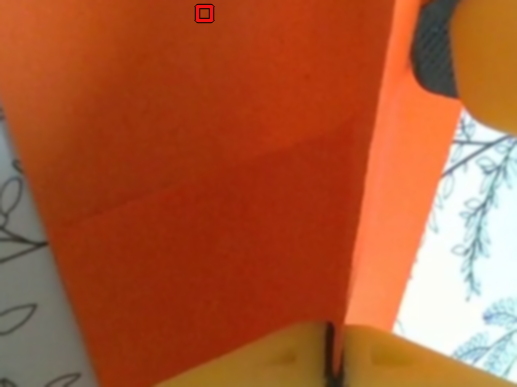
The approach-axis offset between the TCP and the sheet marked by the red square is 0.029m.
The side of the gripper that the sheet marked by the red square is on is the left.
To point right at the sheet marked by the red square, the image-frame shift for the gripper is up.
